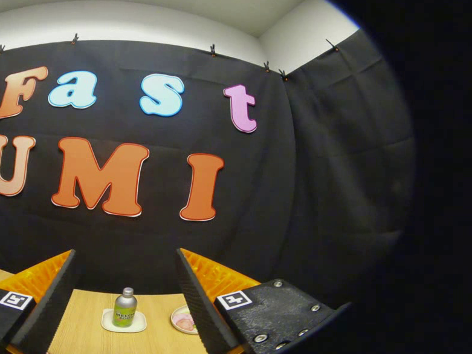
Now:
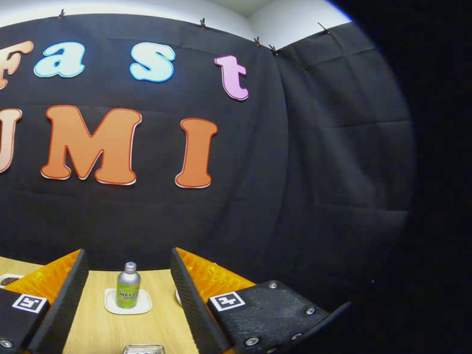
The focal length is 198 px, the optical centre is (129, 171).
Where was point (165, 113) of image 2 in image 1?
[173, 148]
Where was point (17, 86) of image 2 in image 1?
[31, 113]
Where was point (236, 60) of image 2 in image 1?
[245, 89]
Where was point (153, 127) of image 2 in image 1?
[160, 162]
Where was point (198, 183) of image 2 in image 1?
[202, 216]
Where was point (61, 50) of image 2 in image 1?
[75, 79]
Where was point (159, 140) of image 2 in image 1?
[166, 174]
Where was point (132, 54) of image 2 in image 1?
[142, 86]
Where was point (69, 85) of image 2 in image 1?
[81, 117]
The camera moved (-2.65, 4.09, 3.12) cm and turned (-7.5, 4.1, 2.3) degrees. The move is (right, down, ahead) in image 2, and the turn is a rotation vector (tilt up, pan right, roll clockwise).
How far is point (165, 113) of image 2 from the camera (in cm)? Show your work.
Same point in image 1: (173, 148)
Lens distortion: too large to triangulate
Depth ≈ 69.1 cm
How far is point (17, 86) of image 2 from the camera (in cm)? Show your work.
Same point in image 1: (31, 113)
Lens distortion: too large to triangulate
Depth ≈ 66.9 cm
